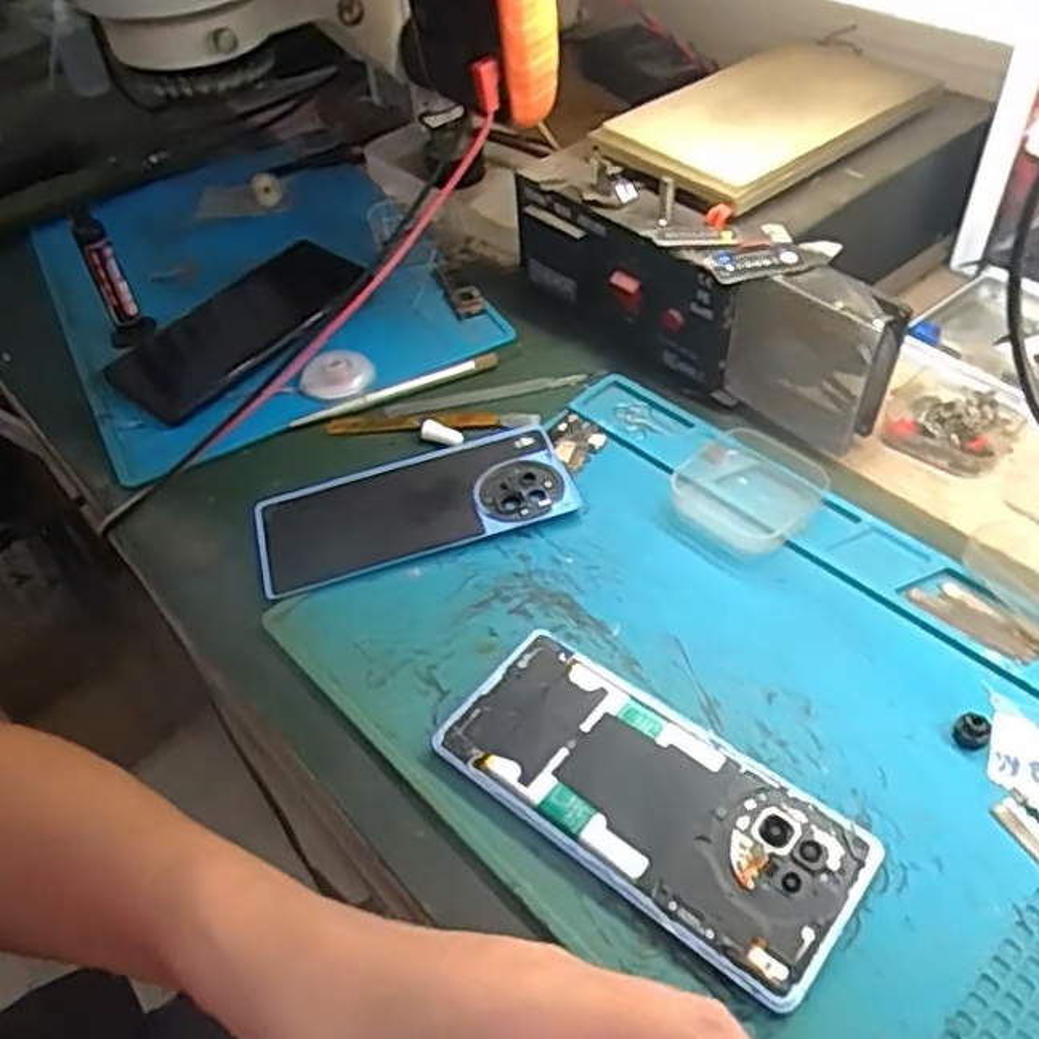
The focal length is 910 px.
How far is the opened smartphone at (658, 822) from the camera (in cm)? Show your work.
Edge pixels: (492, 673), (839, 936)
Actual size across the view ≈ 16.8 cm
Size in the image = √((839 - 492)² + (936 - 673)²) = 435 px
Distance from the camera = focal length × actual size / size in the image = 910 × 16.8 / 435 = 35.1 cm
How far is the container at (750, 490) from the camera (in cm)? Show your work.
Edge pixels: (691, 456), (799, 528)
Actual size across the view ≈ 6.6 cm
Size in the image = √((799 - 691)² + (528 - 456)²) = 130 px
Distance from the camera = focal length × actual size / size in the image = 910 × 6.6 / 130 = 46.2 cm
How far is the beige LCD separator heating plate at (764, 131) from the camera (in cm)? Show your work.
Edge pixels: (589, 135), (940, 88)
Actual size across the view ≈ 21.1 cm
Size in the image = √((940 - 589)² + (135 - 88)²) = 354 px
Distance from the camera = focal length × actual size / size in the image = 910 × 21.1 / 354 = 54.2 cm
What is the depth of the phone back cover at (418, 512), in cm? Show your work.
Edge pixels: (259, 554), (563, 463)
Actual size across the view ≈ 16.6 cm
Size in the image = √((563 - 259)² + (554 - 463)²) = 317 px
Distance from the camera = focal length × actual size / size in the image = 910 × 16.6 / 317 = 47.7 cm
